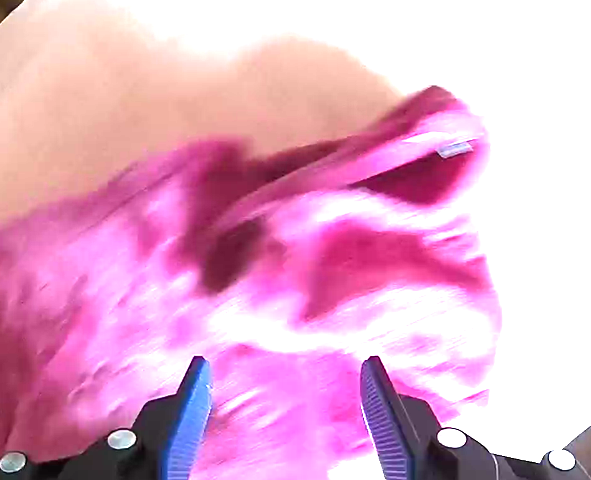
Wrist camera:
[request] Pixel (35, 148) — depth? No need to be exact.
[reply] Approximately 0.34 m.
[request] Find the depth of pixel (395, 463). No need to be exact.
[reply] Its depth is about 0.08 m.
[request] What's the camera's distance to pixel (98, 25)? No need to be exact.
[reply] Roughly 0.45 m from the viewpoint.
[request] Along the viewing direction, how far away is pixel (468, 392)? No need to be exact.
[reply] Pixel (468, 392) sits about 0.17 m away.
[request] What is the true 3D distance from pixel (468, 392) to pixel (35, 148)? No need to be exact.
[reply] The distance is about 0.45 m.
